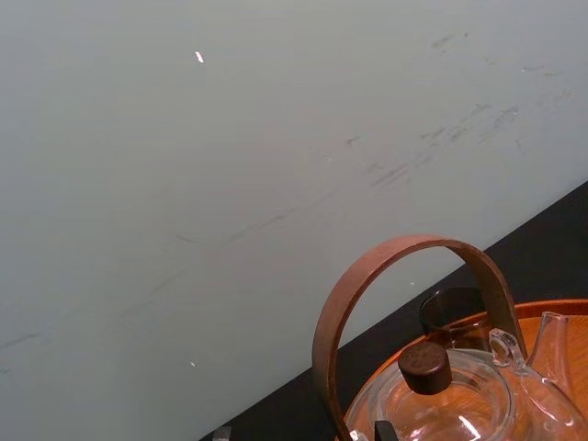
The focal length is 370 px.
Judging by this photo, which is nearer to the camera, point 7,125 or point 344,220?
point 7,125

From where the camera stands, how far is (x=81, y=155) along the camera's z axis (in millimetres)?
317

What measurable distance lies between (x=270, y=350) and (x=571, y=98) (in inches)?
19.88

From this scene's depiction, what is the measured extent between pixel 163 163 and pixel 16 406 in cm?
26.1

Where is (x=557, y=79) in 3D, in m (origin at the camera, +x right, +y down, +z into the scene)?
(0.336, -0.183, 0.466)

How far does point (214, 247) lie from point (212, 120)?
0.124 metres

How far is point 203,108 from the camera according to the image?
0.340 m

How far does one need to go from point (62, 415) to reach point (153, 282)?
153mm

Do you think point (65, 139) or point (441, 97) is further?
point (441, 97)

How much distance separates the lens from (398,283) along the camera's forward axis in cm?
43.7

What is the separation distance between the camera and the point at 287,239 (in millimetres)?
389

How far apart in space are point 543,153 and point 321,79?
329 mm

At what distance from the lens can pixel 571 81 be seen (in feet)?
1.558

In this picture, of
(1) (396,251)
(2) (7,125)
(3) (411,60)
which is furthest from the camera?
(3) (411,60)

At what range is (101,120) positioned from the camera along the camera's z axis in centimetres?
31.7

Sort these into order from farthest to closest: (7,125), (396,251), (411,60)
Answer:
1. (411,60)
2. (7,125)
3. (396,251)

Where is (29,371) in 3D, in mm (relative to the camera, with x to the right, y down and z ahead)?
(-246, 139, 332)

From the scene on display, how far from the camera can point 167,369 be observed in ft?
1.217

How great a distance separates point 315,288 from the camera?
41.0 centimetres

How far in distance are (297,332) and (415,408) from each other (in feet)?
0.794

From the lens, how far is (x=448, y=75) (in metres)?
0.415

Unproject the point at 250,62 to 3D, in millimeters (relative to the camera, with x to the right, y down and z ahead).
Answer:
(-44, -150, 344)

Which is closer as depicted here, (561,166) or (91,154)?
(91,154)
